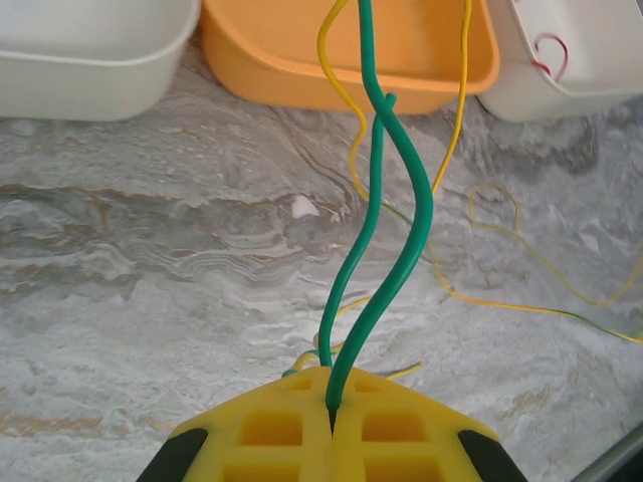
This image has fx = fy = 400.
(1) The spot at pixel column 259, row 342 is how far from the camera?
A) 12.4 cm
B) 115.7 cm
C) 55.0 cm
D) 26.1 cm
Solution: D
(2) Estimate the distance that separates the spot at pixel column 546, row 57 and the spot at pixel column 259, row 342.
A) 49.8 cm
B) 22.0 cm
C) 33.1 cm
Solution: A
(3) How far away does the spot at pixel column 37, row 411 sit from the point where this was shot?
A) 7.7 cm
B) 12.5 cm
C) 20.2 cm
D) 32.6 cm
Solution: C
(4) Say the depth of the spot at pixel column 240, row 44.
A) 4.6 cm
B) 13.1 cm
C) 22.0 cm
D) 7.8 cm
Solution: C
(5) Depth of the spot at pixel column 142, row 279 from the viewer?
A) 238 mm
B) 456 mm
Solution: A
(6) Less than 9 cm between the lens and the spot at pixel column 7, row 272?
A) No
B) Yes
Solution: A
